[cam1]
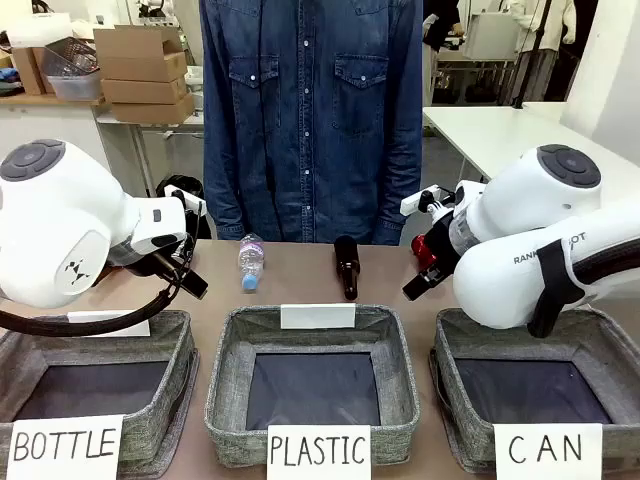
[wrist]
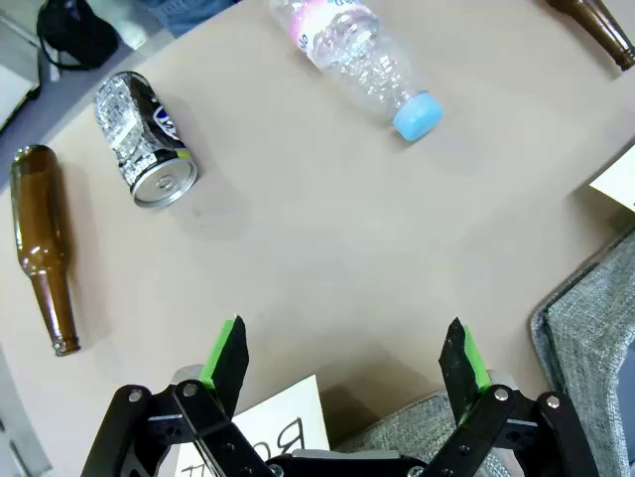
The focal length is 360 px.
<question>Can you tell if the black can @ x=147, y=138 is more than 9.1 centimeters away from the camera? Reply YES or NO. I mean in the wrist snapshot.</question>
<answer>YES</answer>
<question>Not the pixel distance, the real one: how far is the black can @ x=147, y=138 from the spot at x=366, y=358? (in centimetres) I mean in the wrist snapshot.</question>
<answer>21.2</answer>
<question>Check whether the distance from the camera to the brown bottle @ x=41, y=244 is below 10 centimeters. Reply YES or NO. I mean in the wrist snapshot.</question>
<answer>NO</answer>
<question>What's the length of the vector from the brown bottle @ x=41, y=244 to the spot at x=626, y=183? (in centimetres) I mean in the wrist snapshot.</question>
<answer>43.6</answer>
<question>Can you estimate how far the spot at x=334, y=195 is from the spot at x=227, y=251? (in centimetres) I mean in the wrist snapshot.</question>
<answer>8.7</answer>
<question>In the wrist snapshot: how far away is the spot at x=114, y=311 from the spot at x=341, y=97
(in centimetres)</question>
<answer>25.1</answer>
